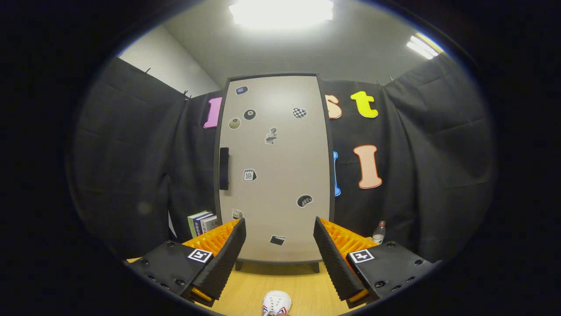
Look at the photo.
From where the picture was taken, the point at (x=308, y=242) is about 39.6 cm away.
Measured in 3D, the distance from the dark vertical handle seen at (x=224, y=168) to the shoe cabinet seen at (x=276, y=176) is 16.0 cm.
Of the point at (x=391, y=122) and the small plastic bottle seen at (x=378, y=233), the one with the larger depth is the point at (x=391, y=122).
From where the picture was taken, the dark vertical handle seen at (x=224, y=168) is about 40.7 cm away.
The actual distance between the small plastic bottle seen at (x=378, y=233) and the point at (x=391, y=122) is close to 79.4 cm.
